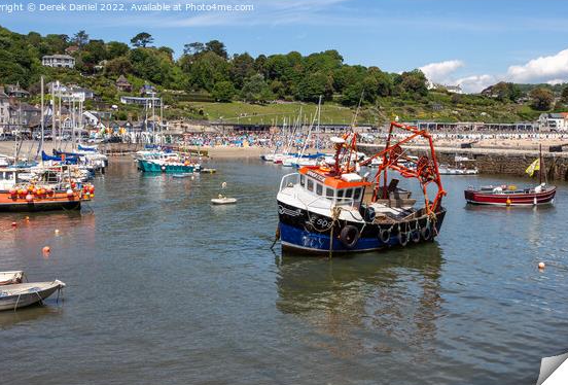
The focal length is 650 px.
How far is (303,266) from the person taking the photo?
25562 mm

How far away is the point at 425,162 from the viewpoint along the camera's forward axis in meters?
32.0

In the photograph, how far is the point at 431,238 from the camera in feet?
102

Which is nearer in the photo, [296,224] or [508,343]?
[508,343]

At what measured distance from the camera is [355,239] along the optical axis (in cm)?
2658

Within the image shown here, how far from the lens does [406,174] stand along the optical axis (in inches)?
1206

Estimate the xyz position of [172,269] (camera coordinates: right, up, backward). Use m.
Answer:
(-4.20, -2.89, -24.51)

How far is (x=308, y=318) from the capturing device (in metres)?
19.3

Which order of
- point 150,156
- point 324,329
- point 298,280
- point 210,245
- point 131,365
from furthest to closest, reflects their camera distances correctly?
point 150,156 > point 210,245 > point 298,280 > point 324,329 > point 131,365

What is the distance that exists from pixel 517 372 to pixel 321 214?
11580mm

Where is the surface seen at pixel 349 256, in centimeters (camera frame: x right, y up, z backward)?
(269, -265, -2688)

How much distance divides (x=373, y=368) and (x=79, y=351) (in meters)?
7.19

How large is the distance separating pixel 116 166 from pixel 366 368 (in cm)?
6021

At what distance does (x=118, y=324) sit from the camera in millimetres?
17957

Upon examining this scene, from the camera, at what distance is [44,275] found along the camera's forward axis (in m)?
23.1

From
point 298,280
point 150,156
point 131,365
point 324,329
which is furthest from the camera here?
point 150,156

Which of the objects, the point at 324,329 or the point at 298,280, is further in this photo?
the point at 298,280

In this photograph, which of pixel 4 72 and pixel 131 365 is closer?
pixel 131 365

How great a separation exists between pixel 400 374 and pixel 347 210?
38.6 ft

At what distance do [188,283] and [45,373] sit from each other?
8.14 metres

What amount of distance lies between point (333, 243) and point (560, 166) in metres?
50.3

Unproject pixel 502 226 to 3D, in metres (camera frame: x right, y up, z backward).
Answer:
(12.34, -1.95, -36.86)

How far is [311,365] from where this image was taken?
15.6 m
